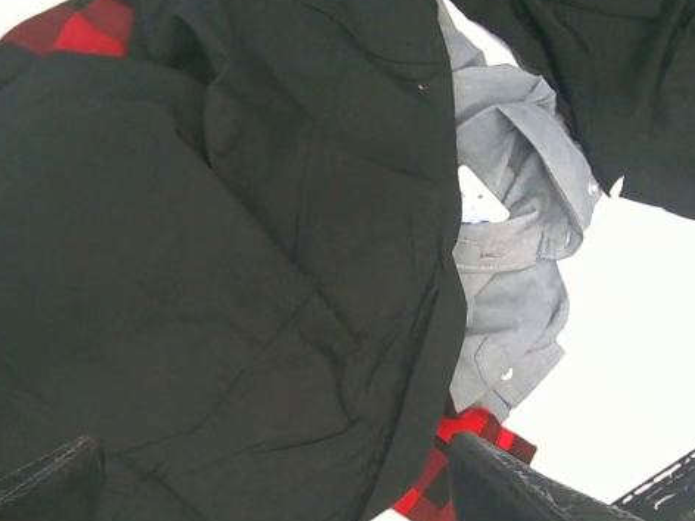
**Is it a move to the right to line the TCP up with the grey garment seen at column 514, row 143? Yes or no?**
Yes

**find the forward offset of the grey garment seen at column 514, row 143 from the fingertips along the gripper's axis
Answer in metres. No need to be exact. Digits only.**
0.29

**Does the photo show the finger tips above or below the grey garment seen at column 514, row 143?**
Below

